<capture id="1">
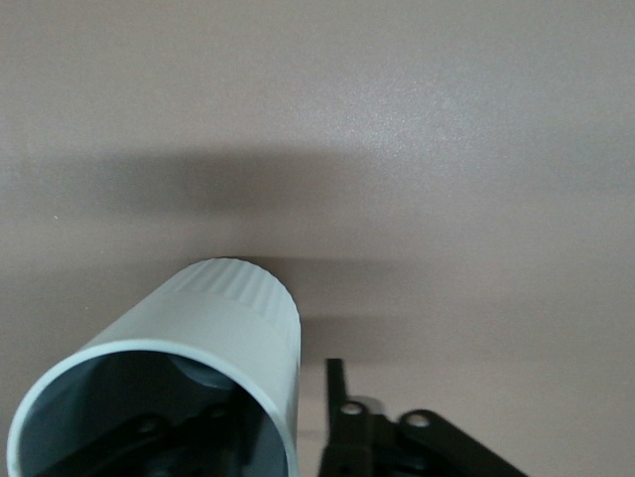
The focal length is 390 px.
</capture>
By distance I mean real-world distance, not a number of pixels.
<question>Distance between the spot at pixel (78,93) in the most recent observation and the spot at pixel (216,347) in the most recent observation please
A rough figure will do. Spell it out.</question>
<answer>Six inches</answer>
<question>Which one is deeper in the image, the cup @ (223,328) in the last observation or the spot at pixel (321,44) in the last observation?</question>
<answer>The spot at pixel (321,44) in the last observation</answer>
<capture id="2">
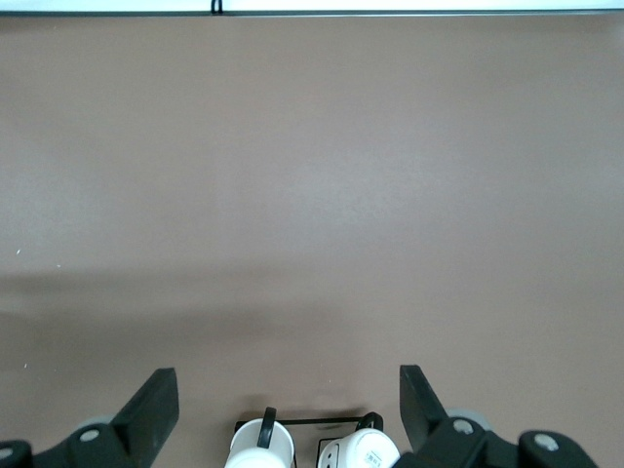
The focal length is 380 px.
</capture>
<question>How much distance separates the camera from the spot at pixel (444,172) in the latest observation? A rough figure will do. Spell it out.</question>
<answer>Twenty-five inches</answer>
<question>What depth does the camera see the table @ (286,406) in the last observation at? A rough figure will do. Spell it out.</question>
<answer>Twenty-five inches</answer>
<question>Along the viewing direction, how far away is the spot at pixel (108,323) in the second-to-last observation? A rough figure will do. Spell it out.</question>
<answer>Eight inches</answer>
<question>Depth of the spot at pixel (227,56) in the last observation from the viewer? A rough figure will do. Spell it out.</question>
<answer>Twenty-four inches</answer>
